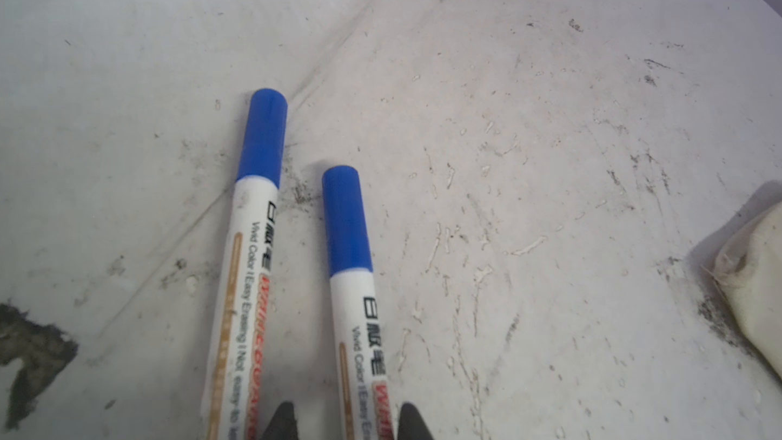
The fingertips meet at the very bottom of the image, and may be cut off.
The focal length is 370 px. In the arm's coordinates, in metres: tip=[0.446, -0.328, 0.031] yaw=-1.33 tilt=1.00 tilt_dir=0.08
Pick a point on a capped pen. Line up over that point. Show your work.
Capped pen: at (355, 326)
Spot straight below the gripper: (346, 429)
Offset right in the picture ≈ 0.002 m
Offset up in the picture ≈ 0.023 m
Picture right, in the arm's axes = (cos(yaw), sin(yaw)) = (cos(-1.33), sin(-1.33)) = (0.238, -0.971)
Picture up, in the arm's axes = (-sin(yaw), cos(yaw)) = (0.971, 0.238)
Move = offset right * picture right + offset up * picture up = 0.002 * (0.238, -0.971) + 0.023 * (0.971, 0.238) = (0.023, 0.004) m
Goal = tip + move = (0.446, -0.328) + (0.023, 0.004) = (0.469, -0.324) m
Length of the move = sqrt(0.023^2 + 0.004^2) = 0.023 m
Lined up before the move (within 0.02 m)? 0.023 >= 0.02, so no
